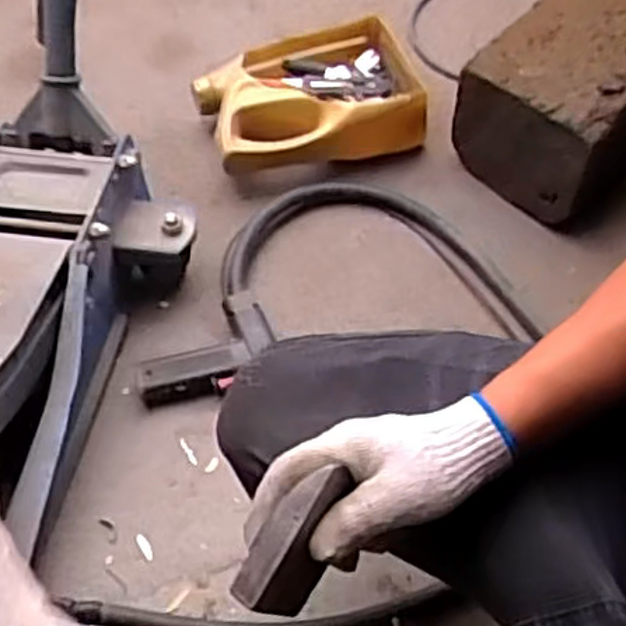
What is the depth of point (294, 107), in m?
1.175
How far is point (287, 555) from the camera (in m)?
0.470
